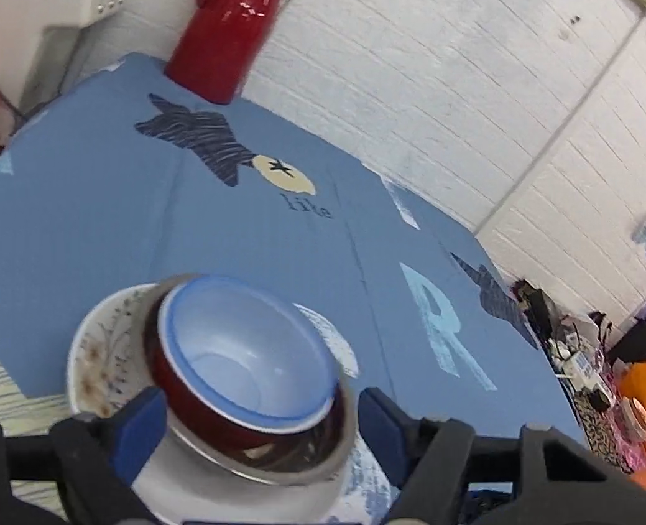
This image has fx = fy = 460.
**Question:** I'd like to know which is nearer the camera: pixel (35, 445) or pixel (589, 441).
**Answer:** pixel (35, 445)

**Question:** Which sits in front relative to the camera, pixel (343, 93) or pixel (630, 356)?
**Answer:** pixel (343, 93)

**Question:** Pixel (181, 68) — depth?
**Answer:** 71.2 cm

**Question:** Tell me how far into the scene pixel (106, 371) sits, measured from the camera.
**Answer:** 23.2 cm

**Question:** What is the distance between the camera and pixel (316, 144)?
**Answer:** 88.6 cm

